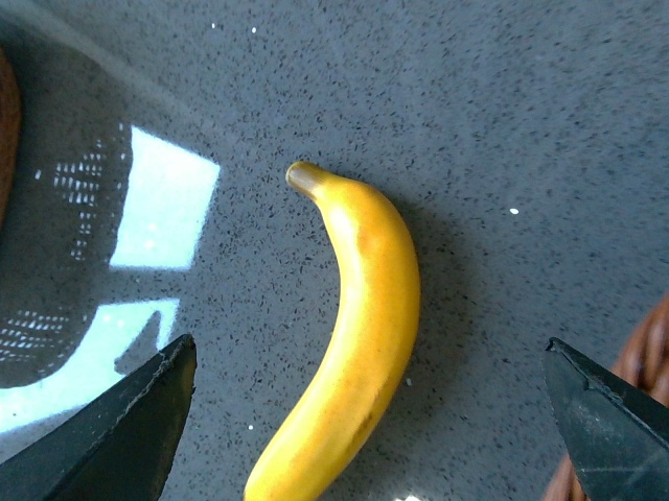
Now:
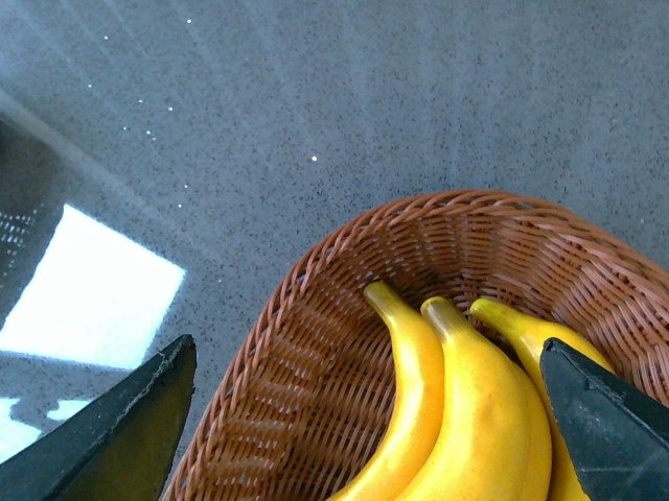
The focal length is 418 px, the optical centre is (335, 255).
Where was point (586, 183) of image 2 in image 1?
out of view
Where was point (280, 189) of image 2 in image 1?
[509, 124]
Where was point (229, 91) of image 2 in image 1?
out of view
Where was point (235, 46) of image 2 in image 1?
out of view
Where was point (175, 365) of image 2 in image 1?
on the gripper
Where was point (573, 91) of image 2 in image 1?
out of view
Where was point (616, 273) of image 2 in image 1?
out of view
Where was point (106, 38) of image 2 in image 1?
out of view
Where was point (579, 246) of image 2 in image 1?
out of view
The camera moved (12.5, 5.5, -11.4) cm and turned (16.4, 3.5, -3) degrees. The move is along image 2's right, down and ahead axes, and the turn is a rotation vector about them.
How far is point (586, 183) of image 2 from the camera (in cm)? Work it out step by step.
Match in image 1: out of view, so can't triangulate
Depth ≈ 29.3 cm
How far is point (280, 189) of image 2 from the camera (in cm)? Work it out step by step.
Match in image 1: (509, 124)
Lens distortion: small
With the camera's turn undone = (509, 124) rotated by (-16.4, -3.5, 3) degrees = (476, 257)
Disparity in x = 476 − 280 = 196 px
Pixels from centre = 476 − 335 = 141 px
Depth = (focal length × move right − pixels from centre × move ahead) ÷ disparity = (418 × 12.5 − 141 × (-11.4)) ÷ 196 = (5225 − (-1607.4)) ÷ 196 = 6832.4 ÷ 196 = 34.9 cm
